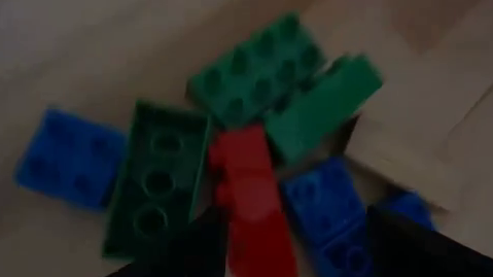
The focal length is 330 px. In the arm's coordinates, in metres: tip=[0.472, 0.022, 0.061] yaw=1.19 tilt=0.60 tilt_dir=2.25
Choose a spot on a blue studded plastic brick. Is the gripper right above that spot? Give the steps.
Blue studded plastic brick: at (73, 157)
Where the gripper would land: (272, 222)
Gap right in the image ≈ -0.077 m
Gap up in the image ≈ 0.025 m
Image right, in the arm's axes = (cos(yaw), sin(yaw)) = (cos(1.19), sin(1.19)) = (0.372, 0.928)
Image up, in the arm's axes = (-sin(yaw), cos(yaw)) = (-0.928, 0.372)
Move = gap right × image right + gap up × image up = -0.077 × (0.372, 0.928) + 0.025 × (-0.928, 0.372) = (-0.052, -0.062) m
Target = tip + move = (0.472, 0.022) + (-0.052, -0.062) = (0.420, -0.040) m
Length of the move = √((-0.052)² + (-0.062)²) = 0.081 m
Lined up (within 0.02 m)? 0.081 ≥ 0.02, so no
